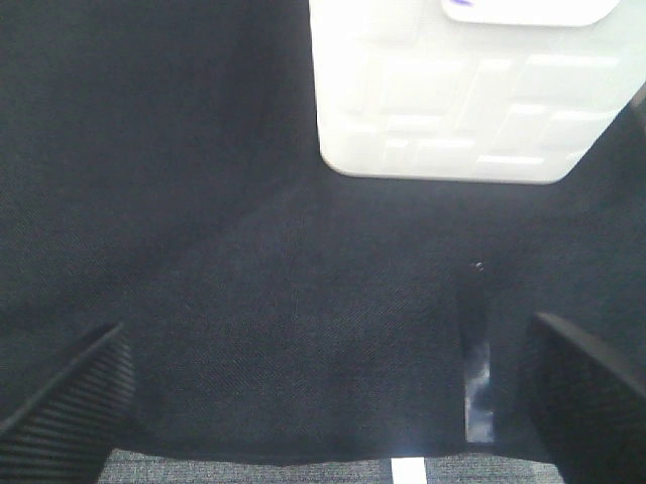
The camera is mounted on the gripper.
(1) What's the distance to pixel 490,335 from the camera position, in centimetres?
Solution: 33.3
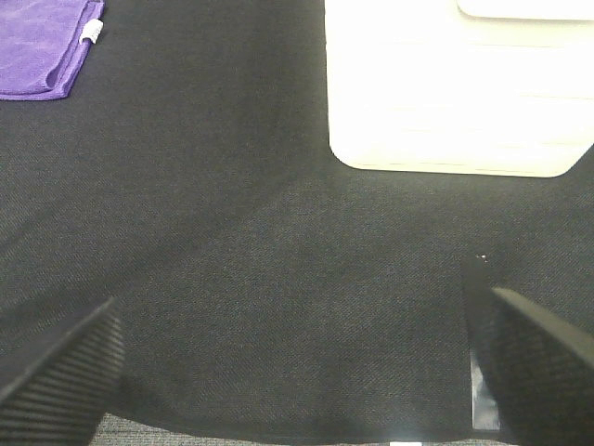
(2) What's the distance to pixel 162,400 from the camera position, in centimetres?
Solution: 29.4
